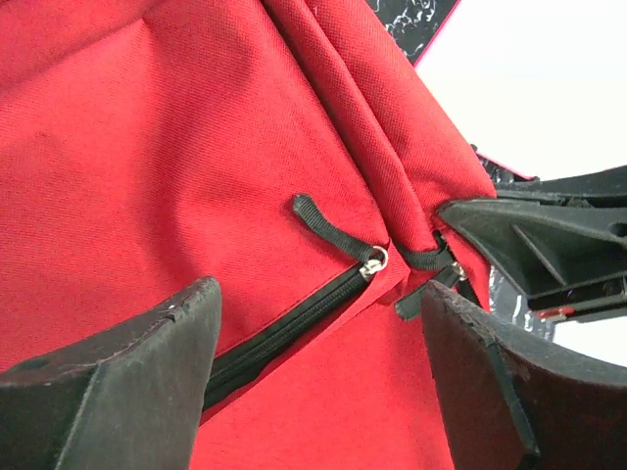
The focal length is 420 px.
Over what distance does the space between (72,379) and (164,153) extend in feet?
0.513

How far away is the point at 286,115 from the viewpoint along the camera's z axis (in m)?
0.195

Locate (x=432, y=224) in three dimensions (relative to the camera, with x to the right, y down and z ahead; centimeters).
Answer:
(6.3, -0.5, 22.1)

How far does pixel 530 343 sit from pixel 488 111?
0.464 m

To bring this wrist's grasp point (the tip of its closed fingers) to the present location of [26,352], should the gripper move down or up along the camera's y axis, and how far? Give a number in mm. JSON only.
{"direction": "down", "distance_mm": 38}

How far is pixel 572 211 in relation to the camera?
7.70 inches

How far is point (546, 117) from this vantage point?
52.4 cm

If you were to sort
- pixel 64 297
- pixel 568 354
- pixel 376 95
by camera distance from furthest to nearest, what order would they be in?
pixel 64 297 → pixel 376 95 → pixel 568 354

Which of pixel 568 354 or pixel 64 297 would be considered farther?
pixel 64 297

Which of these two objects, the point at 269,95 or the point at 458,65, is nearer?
the point at 269,95

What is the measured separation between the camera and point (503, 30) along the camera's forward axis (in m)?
0.424

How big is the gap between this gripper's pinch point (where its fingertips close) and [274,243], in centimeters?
7.0

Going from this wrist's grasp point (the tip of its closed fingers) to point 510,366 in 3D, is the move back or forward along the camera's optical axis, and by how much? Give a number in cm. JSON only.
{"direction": "back", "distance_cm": 7.2}

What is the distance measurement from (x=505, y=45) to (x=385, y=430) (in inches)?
15.58

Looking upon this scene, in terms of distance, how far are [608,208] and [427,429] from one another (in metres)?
0.184

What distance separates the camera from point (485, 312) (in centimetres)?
10.9

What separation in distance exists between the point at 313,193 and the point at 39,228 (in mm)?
128

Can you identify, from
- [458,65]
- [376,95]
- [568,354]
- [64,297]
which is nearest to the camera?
[568,354]

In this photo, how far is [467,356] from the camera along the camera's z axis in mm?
100

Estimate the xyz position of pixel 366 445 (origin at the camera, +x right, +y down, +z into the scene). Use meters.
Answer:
(0.036, 0.142, 0.282)

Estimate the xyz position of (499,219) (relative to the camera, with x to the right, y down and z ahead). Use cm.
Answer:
(9.2, -0.8, 20.7)

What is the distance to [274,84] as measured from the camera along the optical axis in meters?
0.189

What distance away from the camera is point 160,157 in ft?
0.675

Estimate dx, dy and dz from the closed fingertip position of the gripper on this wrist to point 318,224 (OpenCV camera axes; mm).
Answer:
(1, -24, 57)

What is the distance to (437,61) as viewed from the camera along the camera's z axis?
427mm

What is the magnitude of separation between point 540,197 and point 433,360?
119 mm
